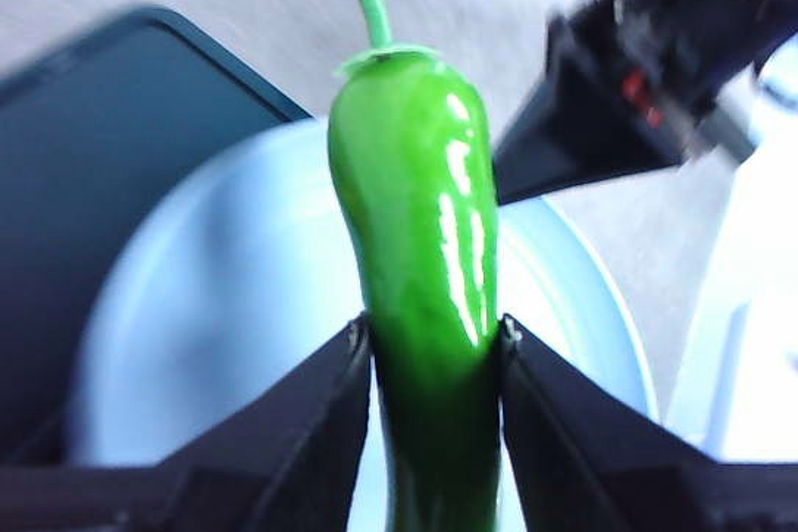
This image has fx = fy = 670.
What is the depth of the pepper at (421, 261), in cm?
12.0
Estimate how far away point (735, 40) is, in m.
0.23
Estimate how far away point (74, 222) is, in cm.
32.6
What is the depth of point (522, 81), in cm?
50.1
